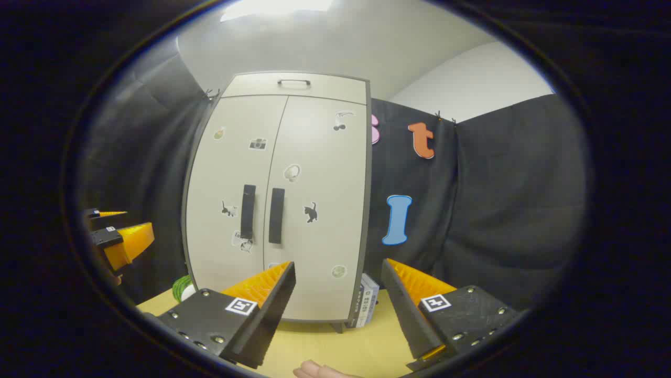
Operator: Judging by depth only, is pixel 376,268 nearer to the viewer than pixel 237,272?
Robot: no
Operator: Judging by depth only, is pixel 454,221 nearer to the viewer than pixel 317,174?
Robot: no
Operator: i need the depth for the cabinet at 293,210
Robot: roughly 44.2 cm
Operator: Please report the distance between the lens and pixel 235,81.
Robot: roughly 42.0 cm
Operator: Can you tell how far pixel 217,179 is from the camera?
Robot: roughly 41.6 cm
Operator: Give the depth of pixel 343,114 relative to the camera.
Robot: roughly 47.8 cm
